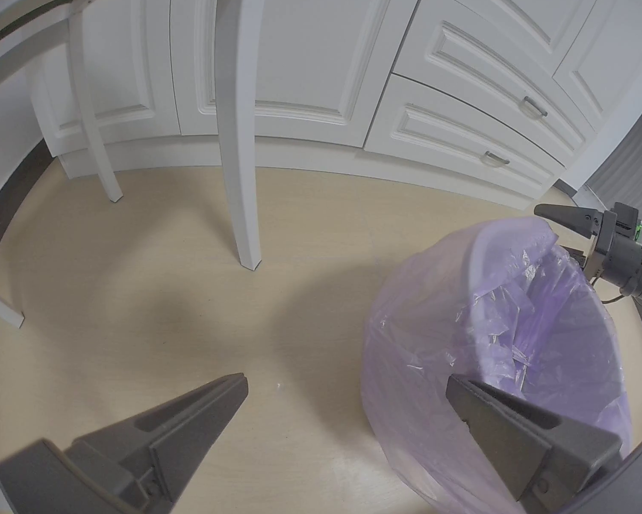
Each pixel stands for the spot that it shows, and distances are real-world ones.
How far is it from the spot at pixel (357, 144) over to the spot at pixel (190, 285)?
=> The distance of the spot at pixel (357, 144) from the spot at pixel (190, 285) is about 441 millimetres.
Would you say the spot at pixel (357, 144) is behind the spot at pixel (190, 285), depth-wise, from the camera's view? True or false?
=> true
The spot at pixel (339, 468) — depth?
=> The camera sees the spot at pixel (339, 468) at a depth of 204 millimetres.
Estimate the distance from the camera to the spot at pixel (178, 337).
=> From the lens, the spot at pixel (178, 337) is about 272 millimetres away.
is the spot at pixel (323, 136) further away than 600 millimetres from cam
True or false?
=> false
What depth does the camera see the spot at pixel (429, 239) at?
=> Along the camera's viewing axis, the spot at pixel (429, 239) is 473 millimetres out.
